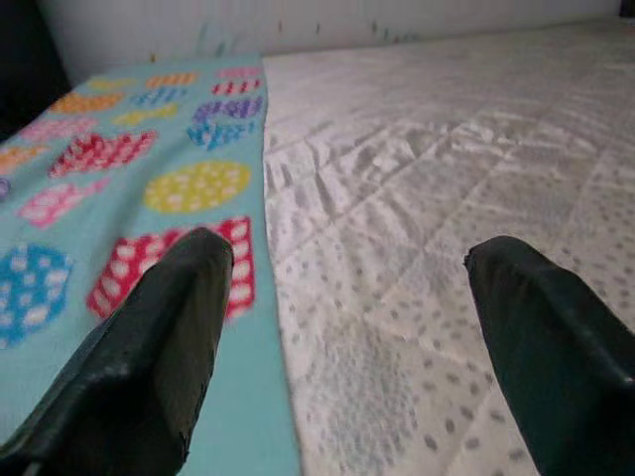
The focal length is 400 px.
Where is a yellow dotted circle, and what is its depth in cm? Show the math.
Pixel: (203, 185)
Opposite edges: (145, 200), (250, 174)
Size in the image = √((250 − 145)² + (200 − 174)²) = 108 px
True size ≈ 13.3 cm
Depth = focal length × true size / size in the image = 400 × 13.3 / 108 = 49.3 cm
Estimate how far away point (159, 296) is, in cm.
6.7
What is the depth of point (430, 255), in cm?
36.4
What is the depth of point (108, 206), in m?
0.47
